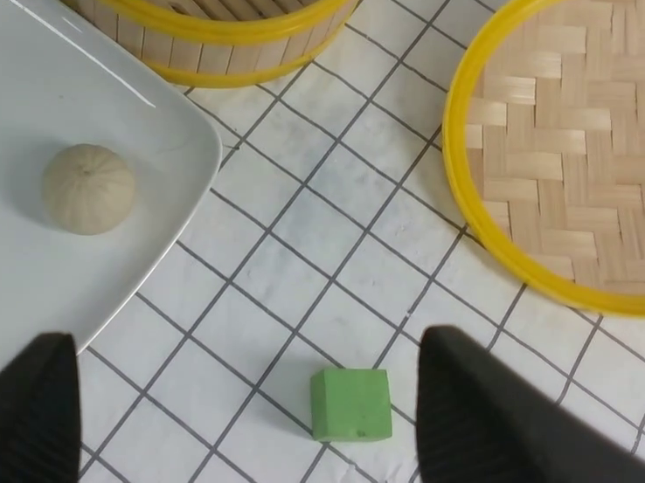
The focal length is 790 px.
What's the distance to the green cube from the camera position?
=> around 41.0cm
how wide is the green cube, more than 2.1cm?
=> yep
